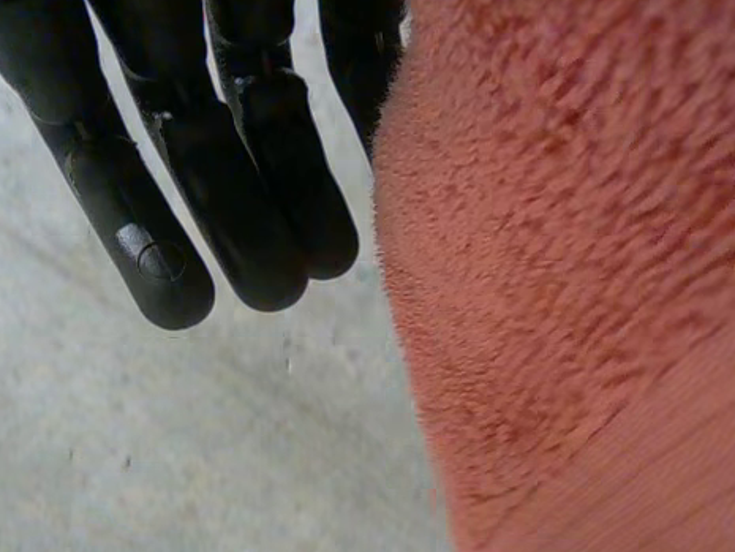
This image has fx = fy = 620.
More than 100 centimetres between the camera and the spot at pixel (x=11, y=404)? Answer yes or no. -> No.
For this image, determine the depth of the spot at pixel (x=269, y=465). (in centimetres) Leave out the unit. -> 66.9
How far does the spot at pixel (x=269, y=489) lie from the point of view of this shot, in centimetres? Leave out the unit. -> 66.0
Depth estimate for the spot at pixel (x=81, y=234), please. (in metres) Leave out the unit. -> 0.720
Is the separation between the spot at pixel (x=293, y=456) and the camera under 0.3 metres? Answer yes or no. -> No.
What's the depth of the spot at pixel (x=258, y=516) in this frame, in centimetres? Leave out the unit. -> 64.7
